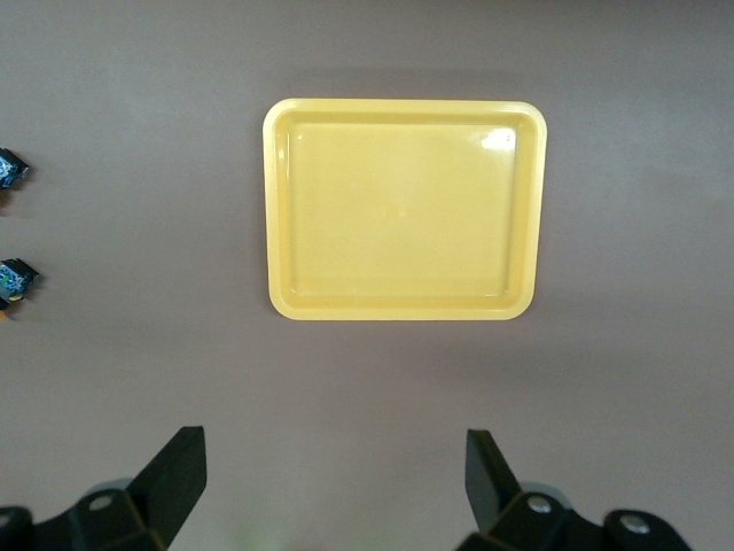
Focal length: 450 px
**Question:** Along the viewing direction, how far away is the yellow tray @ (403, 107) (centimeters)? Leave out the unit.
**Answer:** 50.9

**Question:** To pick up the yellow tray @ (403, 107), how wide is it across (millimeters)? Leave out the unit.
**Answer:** 333

